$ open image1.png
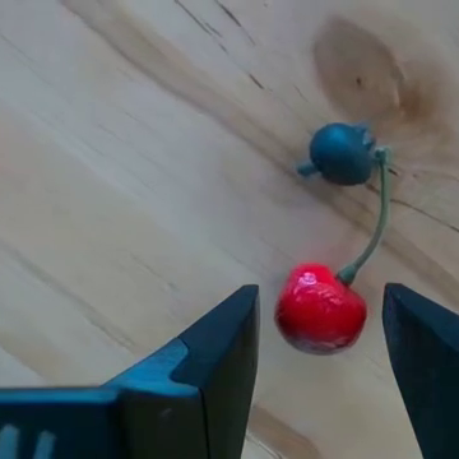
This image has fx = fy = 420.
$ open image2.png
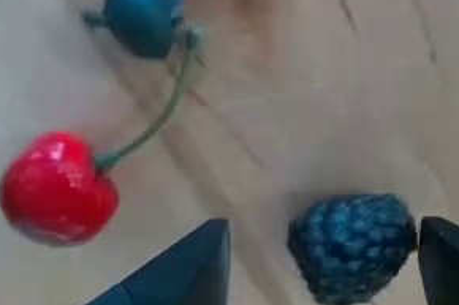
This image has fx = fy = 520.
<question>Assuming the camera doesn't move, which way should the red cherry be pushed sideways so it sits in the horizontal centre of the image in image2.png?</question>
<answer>Right.</answer>
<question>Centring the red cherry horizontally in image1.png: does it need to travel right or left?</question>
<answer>Left.</answer>
